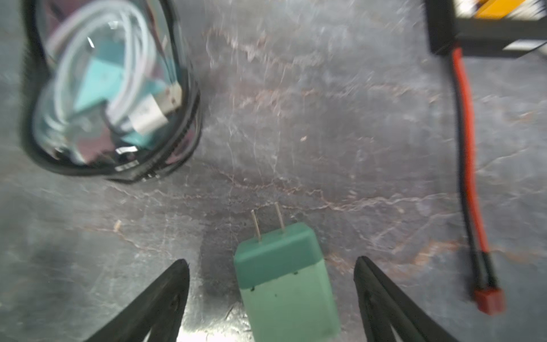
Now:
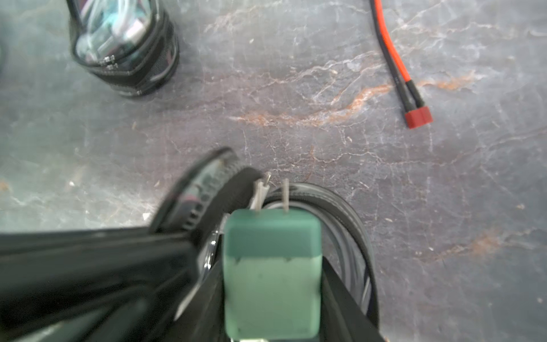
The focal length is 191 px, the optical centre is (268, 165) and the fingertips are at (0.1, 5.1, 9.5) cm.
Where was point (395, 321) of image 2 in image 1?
out of view
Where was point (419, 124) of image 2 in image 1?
[492, 311]
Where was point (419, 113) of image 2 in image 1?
[495, 299]
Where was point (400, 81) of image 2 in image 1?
[476, 249]
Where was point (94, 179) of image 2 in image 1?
[39, 302]
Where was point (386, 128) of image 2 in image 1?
[449, 298]
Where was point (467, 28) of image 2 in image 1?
[539, 192]
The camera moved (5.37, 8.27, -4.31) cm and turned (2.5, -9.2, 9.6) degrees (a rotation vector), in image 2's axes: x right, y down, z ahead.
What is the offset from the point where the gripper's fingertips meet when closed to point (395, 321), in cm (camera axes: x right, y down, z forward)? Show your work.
Same point in image 1: out of view, so can't triangulate
Estimated depth ≈ 11.7 cm
Right of the camera ≈ 7.7 cm
Down from the camera ≈ 8.9 cm
Offset = (right, down, depth) − fingertips = (7.7, 8.9, 11.7) − (0.1, 5.1, 9.5) = (7.6, 3.8, 2.2) cm
Would closing now pinch that exact spot? no
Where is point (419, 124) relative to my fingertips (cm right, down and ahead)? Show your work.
Same point in image 1: (492, 311)
Lens distortion: small
Without the rotation = (492, 311) rotated by (-2.5, 9.2, -9.6) degrees = (627, 312)
Disparity in x = 627 − 419 = 208 px
Pixels from centre = 627 − 268 = 359 px
Depth = (focal length × move right − pixels from centre × move ahead) / disparity = (191 × 5.37 − 359 × (-4.31)) / 208 = (1025.67 − (-1547.29)) / 208 = 2572.96 / 208 = 12.4 cm
Right of the camera ≈ 9.8 cm
Down from the camera ≈ -2.5 cm
Offset = (right, down, depth) − fingertips = (9.8, -2.5, 12.4) − (0.1, 5.1, 9.5) = (9.7, -7.6, 2.9) cm
Would closing now pinch that exact spot? no
